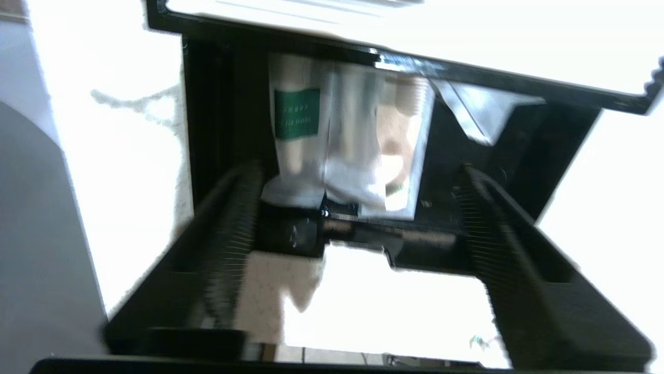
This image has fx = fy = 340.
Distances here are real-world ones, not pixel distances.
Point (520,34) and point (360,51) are 0.066 m apart.
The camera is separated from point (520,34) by 0.136 m.
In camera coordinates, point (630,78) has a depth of 0.144 m.
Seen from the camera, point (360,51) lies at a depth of 0.137 m.
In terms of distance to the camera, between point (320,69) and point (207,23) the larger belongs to point (320,69).
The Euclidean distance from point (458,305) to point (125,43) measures 0.342 m.
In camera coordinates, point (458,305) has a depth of 0.322 m.
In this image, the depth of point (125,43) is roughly 0.215 m.
